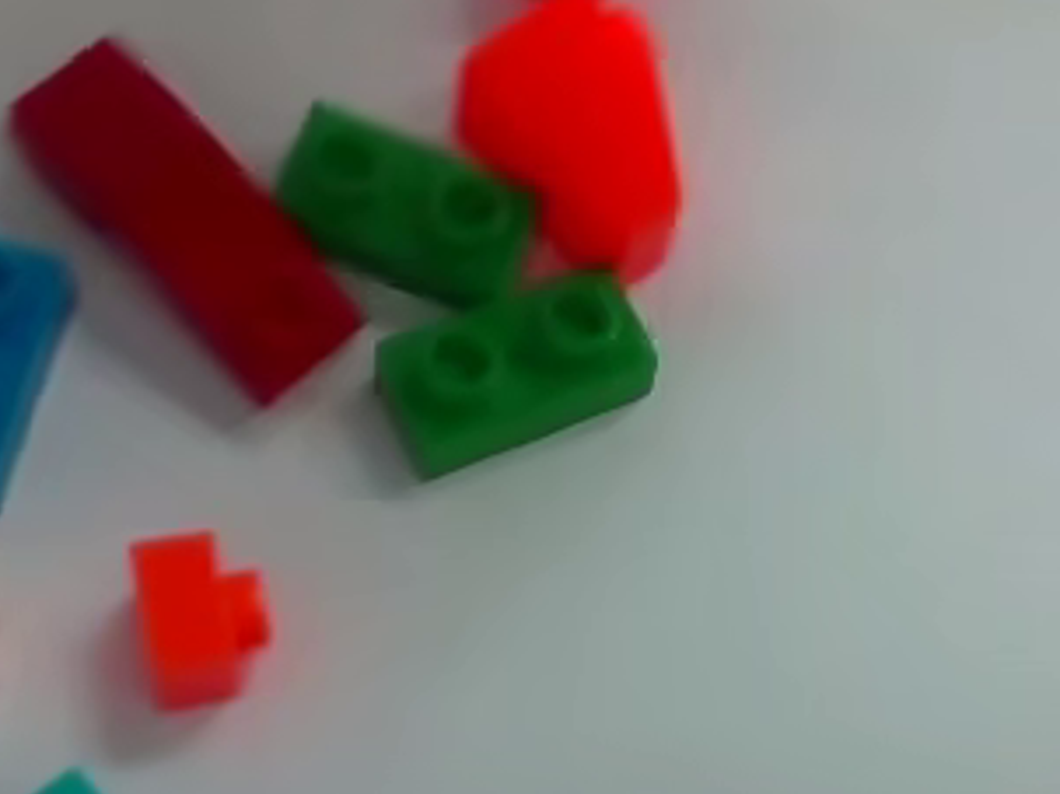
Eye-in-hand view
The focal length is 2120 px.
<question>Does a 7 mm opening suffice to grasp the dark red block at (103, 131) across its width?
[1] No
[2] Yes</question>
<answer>1</answer>
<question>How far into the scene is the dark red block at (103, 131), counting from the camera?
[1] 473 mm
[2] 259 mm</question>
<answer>2</answer>
